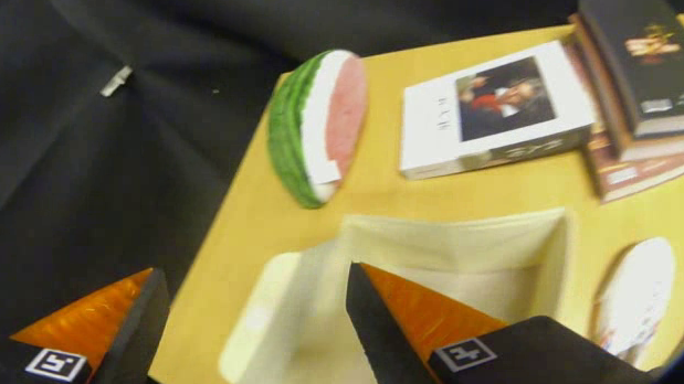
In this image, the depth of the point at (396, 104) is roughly 664 mm.
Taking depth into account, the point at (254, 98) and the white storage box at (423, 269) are 844 mm apart.
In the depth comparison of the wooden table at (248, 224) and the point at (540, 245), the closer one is the point at (540, 245).
